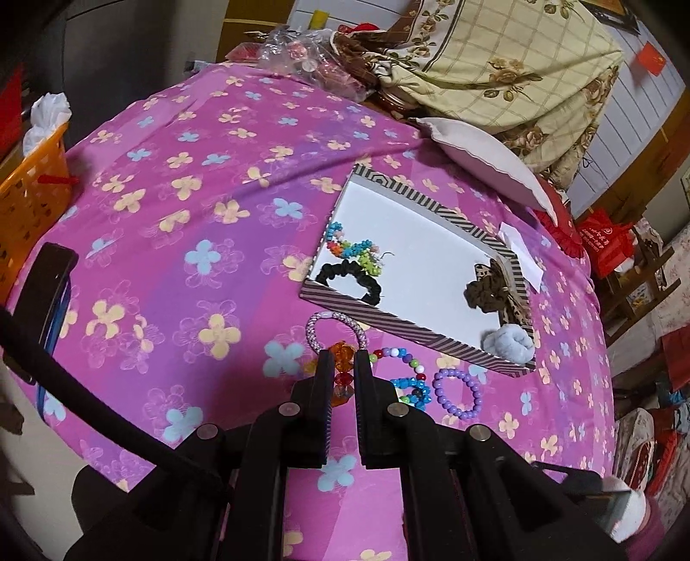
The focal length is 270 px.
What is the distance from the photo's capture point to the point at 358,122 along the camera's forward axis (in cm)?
53.5

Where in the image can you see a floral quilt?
(508,65)

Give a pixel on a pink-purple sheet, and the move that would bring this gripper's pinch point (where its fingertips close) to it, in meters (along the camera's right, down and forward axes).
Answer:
(181,225), offset (-0.184, -0.107, 0.120)

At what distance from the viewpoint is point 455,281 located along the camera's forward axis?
365mm

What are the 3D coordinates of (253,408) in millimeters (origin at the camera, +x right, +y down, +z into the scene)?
(-79, 102, 201)

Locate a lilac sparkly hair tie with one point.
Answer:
(337, 328)

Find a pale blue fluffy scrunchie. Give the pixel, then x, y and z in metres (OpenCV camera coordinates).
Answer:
(508, 341), at (0.202, 0.064, 0.280)

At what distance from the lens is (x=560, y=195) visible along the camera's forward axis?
89.5cm

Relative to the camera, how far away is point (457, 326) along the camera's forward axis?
0.33 m

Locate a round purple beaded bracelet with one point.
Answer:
(456,393)

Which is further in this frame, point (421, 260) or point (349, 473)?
point (421, 260)

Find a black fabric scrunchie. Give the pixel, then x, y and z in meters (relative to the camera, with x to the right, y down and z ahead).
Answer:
(351, 281), at (0.006, -0.009, 0.298)

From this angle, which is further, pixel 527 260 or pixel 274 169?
pixel 527 260

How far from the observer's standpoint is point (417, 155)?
1.788 feet

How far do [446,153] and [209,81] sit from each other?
0.60 metres

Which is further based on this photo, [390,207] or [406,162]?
[406,162]

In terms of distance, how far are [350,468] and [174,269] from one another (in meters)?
0.26

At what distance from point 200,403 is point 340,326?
0.514 feet

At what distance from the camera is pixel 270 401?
210 mm

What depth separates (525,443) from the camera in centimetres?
27.0

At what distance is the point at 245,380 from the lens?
8.29 inches

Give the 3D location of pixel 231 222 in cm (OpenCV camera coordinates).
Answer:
(-13.3, -7.8, 28.3)

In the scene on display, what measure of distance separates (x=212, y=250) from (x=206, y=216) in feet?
0.16
